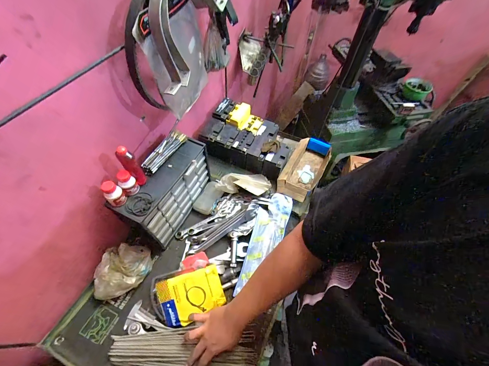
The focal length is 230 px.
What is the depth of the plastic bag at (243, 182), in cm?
81.0
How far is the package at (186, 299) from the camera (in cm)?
61.9
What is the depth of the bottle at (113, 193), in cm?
55.6
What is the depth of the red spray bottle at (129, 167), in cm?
56.0
